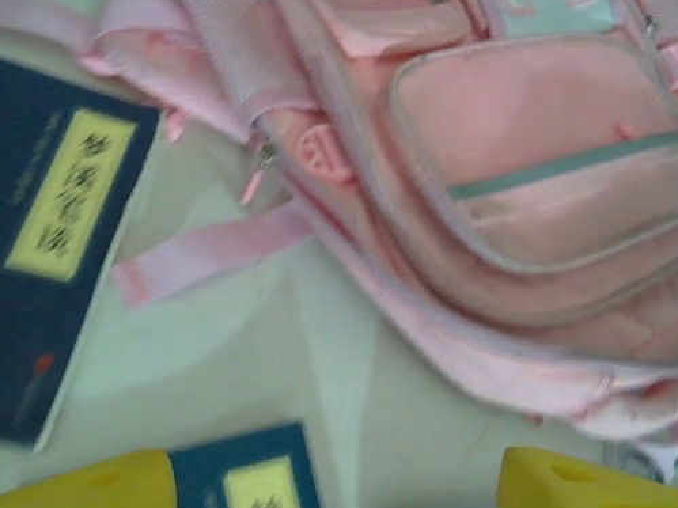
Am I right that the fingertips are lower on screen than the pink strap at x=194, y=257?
Yes.
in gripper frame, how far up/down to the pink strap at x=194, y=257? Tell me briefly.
It's 4.2 centimetres down.
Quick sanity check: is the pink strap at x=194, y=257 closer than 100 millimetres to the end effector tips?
No
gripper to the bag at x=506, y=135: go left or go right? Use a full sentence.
Compared with the jaws, the bag at x=506, y=135 is off to the right.
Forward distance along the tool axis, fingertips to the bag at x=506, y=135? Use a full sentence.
The approach depth from the fingertips to the bag at x=506, y=135 is about 24.5 centimetres.
